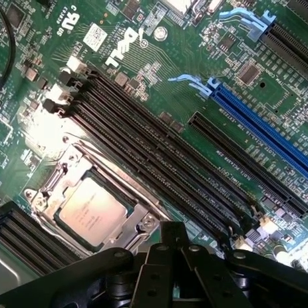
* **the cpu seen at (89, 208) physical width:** 4 cm
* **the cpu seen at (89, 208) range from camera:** 19 cm
